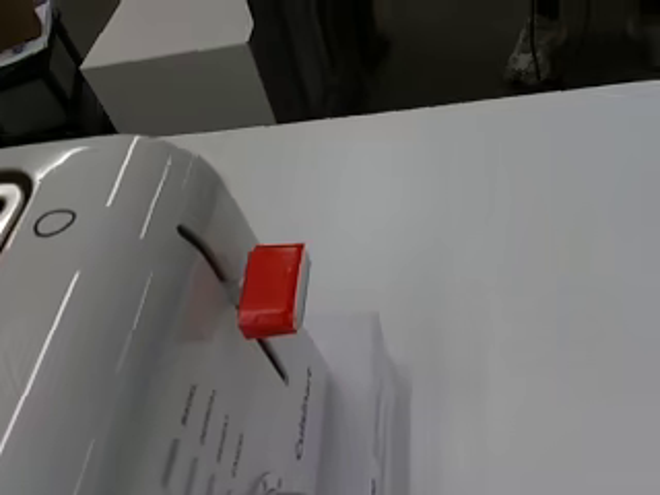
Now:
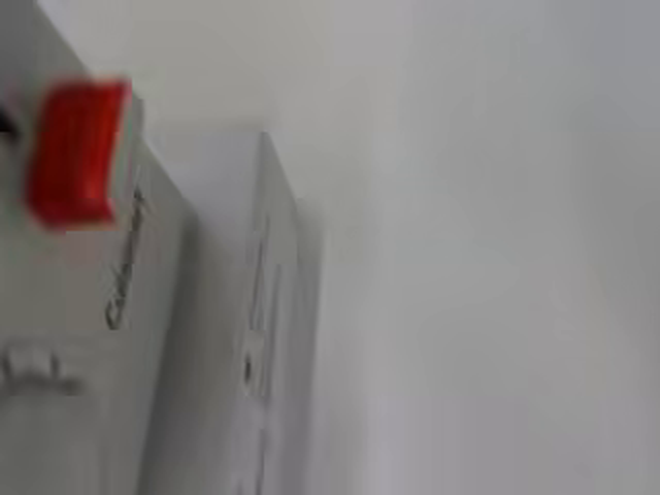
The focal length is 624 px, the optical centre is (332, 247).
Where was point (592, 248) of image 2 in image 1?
[627, 424]
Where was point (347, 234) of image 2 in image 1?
[436, 404]
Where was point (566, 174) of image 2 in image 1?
[603, 363]
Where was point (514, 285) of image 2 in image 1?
[569, 452]
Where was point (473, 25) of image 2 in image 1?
[523, 240]
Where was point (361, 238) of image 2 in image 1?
[448, 408]
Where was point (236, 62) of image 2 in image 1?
[341, 261]
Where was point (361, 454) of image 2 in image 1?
out of view
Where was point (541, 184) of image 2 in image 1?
[585, 371]
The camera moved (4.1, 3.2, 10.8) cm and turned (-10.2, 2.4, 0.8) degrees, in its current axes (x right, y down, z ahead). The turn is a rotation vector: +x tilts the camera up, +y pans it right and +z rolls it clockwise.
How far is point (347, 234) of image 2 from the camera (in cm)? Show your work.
Same point in image 1: (436, 404)
Lens distortion: small
Without the rotation = (436, 404) rotated by (10.2, -2.4, -0.8) degrees = (408, 288)
Shift in x = 408 - 347 = 61 px
Pixels from centre = 408 - 332 = 76 px
Depth = (focal length × move right - pixels from centre × move ahead) / shift = (624 × 4.1 - 76 × 10.8) / 61 = (2558.4 - 820.8) / 61 = 1737.6 / 61 = 28.5 cm
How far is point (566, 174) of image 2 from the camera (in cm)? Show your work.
Same point in image 1: (603, 363)
Lens distortion: small
Without the rotation = (603, 363) rotated by (10.2, -2.4, -0.8) degrees = (569, 246)
Shift in y = 246 - 174 = 72 px
Pixels from centre = 246 - 247 = -1 px
Depth = (focal length × move down - pixels from centre × move ahead) / shift = (624 × 3.2 - (-1) × 10.8) / 72 = (1996.8 - (-10.8)) / 72 = 2007.6 / 72 = 27.9 cm
